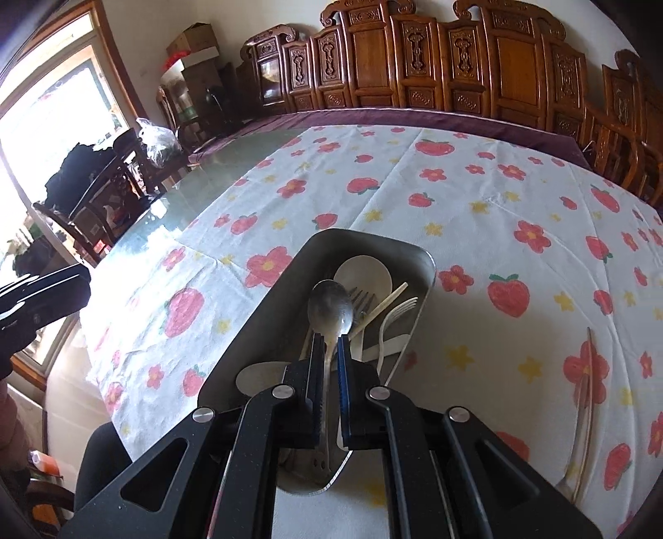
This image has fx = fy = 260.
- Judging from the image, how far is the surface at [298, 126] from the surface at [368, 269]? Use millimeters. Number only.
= 1116
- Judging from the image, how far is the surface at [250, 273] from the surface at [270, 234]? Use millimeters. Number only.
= 71
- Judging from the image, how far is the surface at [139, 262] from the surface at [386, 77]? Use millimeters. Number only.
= 1261
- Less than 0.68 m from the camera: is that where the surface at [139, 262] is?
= yep
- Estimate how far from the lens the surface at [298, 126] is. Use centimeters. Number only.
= 106.3
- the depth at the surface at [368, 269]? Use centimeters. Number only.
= 23.7
